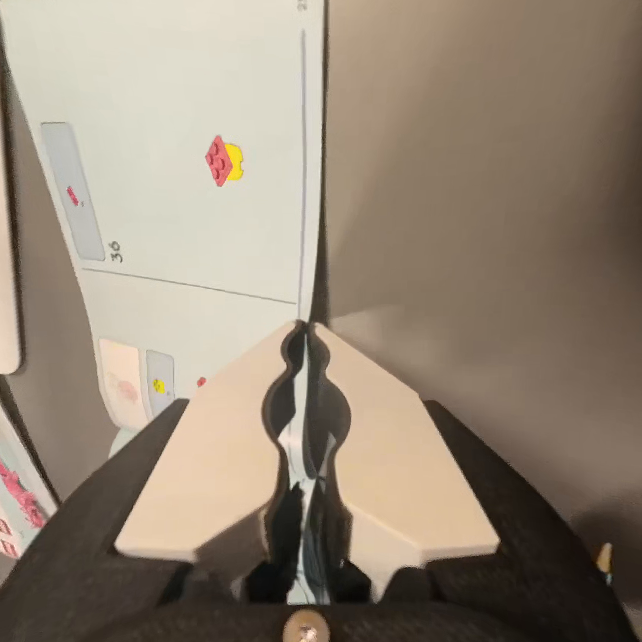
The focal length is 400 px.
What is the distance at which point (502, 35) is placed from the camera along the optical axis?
11.1cm

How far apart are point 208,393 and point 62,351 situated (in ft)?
0.58

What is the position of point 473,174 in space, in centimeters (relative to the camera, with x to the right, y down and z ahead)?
(4.4, -4.1, 12.4)

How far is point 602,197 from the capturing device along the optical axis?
115 millimetres

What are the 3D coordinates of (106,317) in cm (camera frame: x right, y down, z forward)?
(-10.8, 0.0, 19.7)

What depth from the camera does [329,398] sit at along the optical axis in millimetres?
104

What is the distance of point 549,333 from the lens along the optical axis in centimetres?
13.2

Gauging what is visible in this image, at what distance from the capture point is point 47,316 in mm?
215

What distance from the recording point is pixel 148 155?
0.16 meters

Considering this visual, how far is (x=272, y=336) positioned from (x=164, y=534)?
2.69 inches

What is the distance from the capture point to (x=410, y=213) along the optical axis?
0.438ft

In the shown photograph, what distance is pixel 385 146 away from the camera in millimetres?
129

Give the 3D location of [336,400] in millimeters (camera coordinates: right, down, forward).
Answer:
(4, 21, 99)

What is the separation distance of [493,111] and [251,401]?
0.334 ft

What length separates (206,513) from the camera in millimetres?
65
